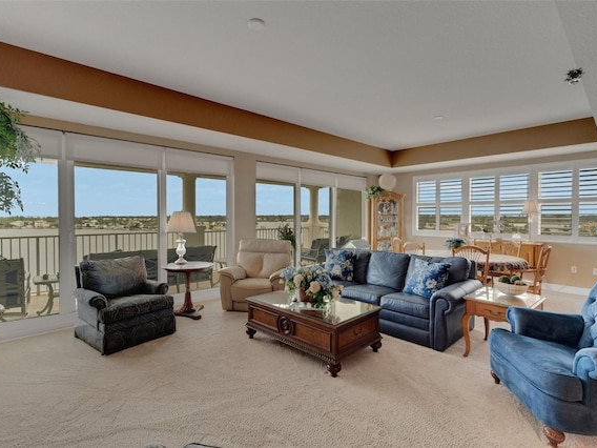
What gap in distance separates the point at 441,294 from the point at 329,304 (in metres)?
1.09

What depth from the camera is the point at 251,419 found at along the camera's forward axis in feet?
6.94

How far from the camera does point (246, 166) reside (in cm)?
557

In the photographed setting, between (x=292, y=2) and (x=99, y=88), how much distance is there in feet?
7.35

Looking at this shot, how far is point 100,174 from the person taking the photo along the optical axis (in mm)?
4186

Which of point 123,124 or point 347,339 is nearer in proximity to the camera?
point 347,339

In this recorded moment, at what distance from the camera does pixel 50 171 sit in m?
3.76

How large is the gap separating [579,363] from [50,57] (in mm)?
4686

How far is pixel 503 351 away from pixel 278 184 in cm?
466

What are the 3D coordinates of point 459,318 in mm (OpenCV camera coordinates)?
(1712, 1001, 3457)

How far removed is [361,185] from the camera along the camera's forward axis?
791 cm

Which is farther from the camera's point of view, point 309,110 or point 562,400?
point 309,110

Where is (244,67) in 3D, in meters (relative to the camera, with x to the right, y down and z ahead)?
(-0.54, -1.54, 3.15)

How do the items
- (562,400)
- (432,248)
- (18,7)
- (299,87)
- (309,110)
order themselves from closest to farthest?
(562,400), (18,7), (299,87), (309,110), (432,248)

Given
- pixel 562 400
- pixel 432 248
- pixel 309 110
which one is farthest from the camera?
pixel 432 248

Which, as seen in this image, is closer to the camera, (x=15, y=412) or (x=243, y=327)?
(x=15, y=412)

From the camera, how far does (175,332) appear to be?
11.9 feet

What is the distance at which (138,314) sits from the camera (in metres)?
3.26

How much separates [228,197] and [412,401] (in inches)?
161

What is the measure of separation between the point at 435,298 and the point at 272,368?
5.62 feet

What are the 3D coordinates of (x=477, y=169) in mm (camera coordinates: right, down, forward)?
(3747, -1135, 6822)

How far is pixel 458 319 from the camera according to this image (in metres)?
3.44

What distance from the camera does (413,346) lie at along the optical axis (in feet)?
10.9
